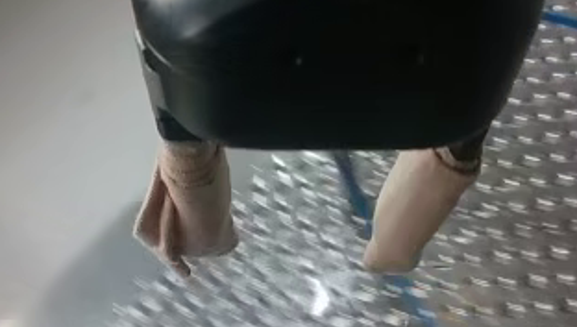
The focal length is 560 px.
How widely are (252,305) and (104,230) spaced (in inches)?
4.45

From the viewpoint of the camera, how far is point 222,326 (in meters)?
0.30

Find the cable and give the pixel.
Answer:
(357, 194)

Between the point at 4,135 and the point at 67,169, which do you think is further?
the point at 4,135

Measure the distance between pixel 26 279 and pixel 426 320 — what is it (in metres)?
0.24

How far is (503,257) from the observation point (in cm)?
29.5

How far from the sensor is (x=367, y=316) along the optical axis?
291mm

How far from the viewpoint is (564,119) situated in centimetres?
33.4

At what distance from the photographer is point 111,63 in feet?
1.44

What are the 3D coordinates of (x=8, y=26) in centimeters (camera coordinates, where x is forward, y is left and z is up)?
(49.2, 24.2, 11.8)

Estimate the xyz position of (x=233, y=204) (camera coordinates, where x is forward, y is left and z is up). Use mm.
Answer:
(345, 34, -25)

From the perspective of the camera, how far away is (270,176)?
1.150 ft

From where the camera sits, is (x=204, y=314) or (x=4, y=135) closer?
(x=204, y=314)

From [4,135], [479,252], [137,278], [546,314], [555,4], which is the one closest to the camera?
[546,314]

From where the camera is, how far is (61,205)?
14.69 inches

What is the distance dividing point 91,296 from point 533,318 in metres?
0.24

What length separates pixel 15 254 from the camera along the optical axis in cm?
35.9

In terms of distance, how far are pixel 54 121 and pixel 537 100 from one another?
0.33m
